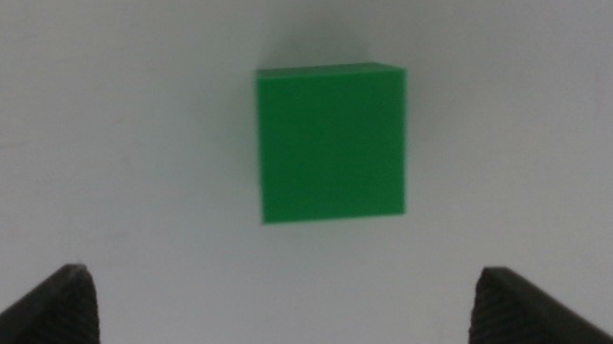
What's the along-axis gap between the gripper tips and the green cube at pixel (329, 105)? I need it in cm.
Roughly 9.0 centimetres.

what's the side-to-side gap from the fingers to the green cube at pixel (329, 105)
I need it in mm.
Just about 18 millimetres right.

